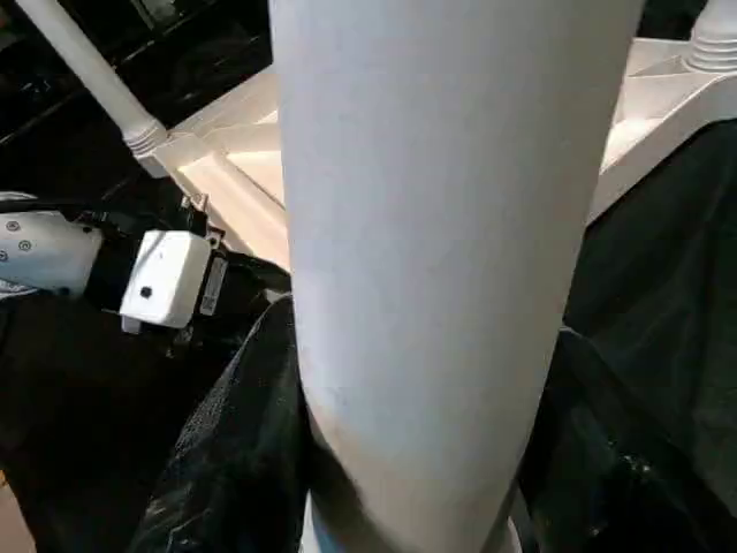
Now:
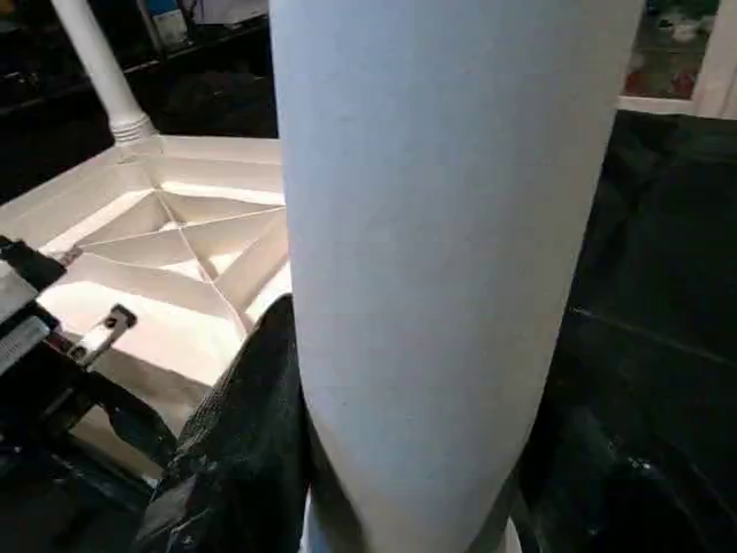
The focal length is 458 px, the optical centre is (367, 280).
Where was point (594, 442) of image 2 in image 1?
on the gripper
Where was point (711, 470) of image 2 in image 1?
[718, 338]
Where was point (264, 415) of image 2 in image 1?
on the gripper
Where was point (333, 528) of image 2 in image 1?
on the gripper
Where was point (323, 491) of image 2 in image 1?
on the gripper
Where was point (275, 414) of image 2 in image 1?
on the gripper
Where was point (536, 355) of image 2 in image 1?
on the gripper
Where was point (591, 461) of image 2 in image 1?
on the gripper
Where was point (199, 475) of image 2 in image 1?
on the gripper
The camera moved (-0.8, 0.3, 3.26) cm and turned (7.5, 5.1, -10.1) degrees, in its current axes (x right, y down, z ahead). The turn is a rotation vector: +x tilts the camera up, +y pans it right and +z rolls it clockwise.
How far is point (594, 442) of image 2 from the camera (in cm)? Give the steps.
Same point in image 1: it moves with the camera, so can't triangulate
Depth ≈ 6.1 cm
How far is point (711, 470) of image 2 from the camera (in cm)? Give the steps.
Same point in image 1: (718, 338)
Lens distortion: small
Corrected for the turn = (718, 338) rotated by (-7.5, -5.1, 10.1) degrees = (648, 451)
Parallax in x = 648 - 711 = -63 px
Pixels from centre = 648 - 367 = 281 px
Depth = (focal length · move right - pixels from centre · move ahead) / parallax = (458 · (-0.8) - 281 · 3.26) / (-63) = (-366.4 - 916.06) / (-63) = -1282.46 / (-63) = 20.4 cm
